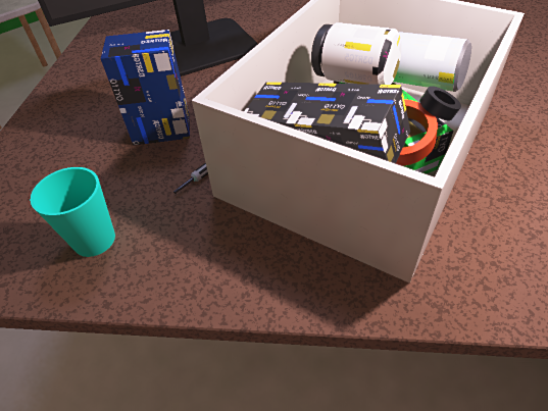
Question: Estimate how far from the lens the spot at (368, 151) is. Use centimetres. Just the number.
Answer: 49.7

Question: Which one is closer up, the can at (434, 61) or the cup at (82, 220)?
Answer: cup

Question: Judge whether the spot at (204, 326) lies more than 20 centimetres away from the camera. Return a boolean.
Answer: true

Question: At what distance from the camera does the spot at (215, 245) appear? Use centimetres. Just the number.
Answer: 59.0

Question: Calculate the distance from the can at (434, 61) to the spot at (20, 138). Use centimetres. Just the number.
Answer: 68.4

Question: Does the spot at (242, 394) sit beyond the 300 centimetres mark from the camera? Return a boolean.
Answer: false

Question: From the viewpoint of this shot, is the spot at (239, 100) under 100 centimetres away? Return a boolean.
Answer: true

